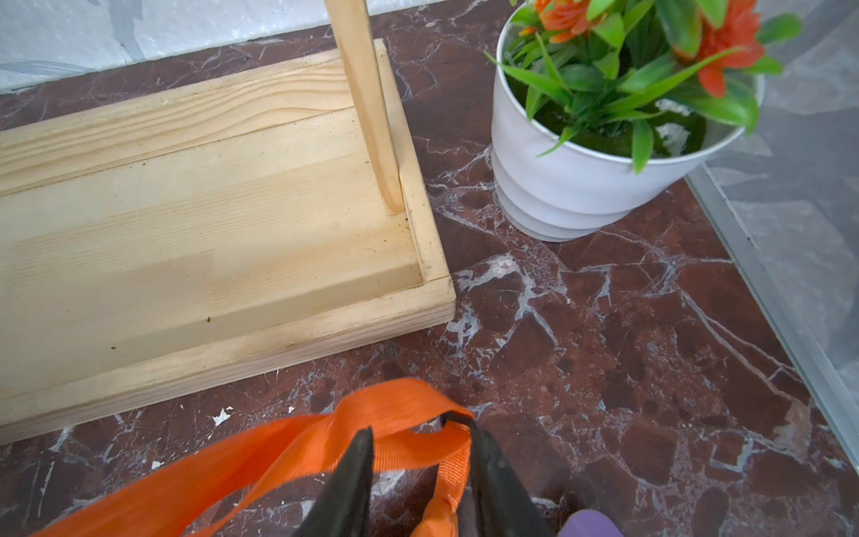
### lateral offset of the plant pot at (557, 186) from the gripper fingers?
right by 0.076 m

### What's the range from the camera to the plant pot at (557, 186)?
0.168 m

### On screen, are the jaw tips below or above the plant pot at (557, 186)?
below

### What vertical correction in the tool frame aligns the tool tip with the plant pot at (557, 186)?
up by 0.052 m

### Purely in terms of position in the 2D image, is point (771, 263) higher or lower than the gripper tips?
higher

